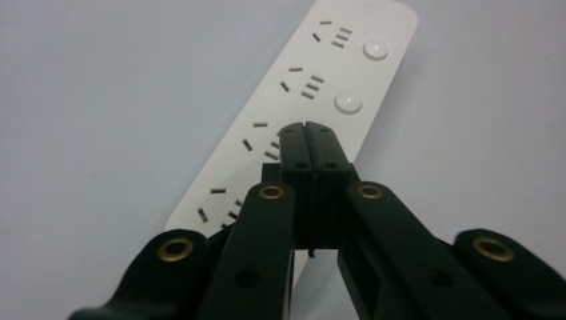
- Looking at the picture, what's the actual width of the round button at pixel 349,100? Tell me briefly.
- About 1.4cm, judging by the image.
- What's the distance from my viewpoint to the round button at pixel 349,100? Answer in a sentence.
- Its depth is about 16.6cm.
